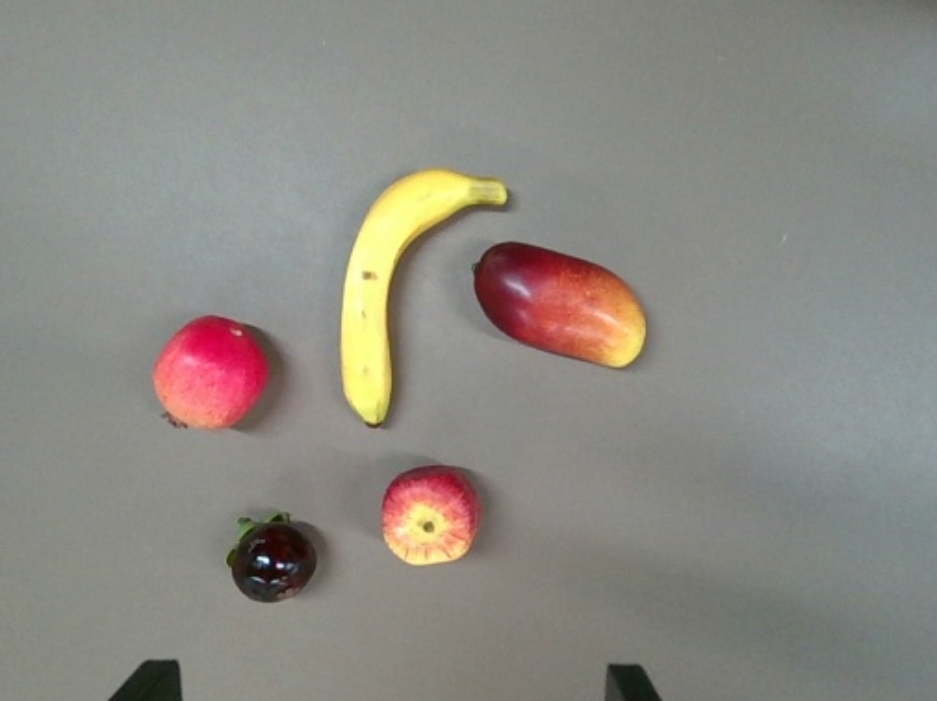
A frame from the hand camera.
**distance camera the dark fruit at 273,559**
Approx. 51.3 cm

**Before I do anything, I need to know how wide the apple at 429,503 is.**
Approx. 6.5 cm

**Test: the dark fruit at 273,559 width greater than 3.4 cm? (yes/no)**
Yes

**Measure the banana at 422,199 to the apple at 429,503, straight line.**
Approx. 20.5 cm

